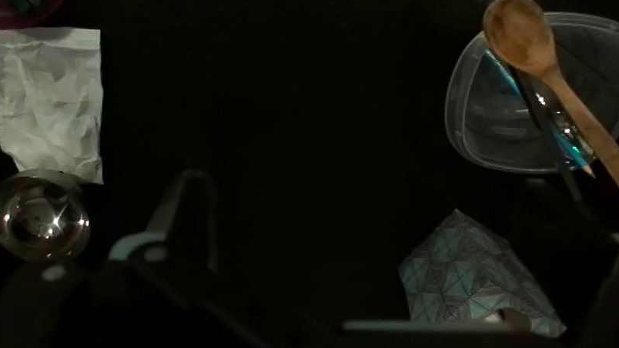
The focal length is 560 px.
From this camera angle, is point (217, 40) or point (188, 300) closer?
point (188, 300)

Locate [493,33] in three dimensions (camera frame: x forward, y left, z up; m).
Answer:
(0.481, -0.152, 0.117)

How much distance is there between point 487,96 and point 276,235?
30.1 centimetres

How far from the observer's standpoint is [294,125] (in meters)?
0.646

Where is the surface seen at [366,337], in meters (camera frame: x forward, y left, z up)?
(0.098, -0.009, -0.027)

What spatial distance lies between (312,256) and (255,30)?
0.309 m

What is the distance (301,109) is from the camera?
2.086 feet

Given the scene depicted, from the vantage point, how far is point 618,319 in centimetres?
9.6

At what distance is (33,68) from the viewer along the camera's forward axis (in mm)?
586

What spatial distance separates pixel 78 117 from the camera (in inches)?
24.15

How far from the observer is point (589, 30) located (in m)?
0.516

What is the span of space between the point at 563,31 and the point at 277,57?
10.68 inches

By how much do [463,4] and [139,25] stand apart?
336mm

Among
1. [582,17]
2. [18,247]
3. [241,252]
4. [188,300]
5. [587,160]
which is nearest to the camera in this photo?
[188,300]

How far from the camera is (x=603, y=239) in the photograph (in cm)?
13.4

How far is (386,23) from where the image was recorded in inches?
23.21

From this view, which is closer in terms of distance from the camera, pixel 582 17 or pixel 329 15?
pixel 582 17

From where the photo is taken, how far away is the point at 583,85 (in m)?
0.607

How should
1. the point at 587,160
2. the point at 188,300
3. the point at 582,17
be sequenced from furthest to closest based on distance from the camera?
1. the point at 587,160
2. the point at 582,17
3. the point at 188,300

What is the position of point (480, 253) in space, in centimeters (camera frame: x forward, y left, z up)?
(64.7, -18.4, -8.6)

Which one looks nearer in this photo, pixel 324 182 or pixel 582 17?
pixel 582 17

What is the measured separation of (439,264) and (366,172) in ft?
0.445

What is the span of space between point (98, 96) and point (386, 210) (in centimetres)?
36.9
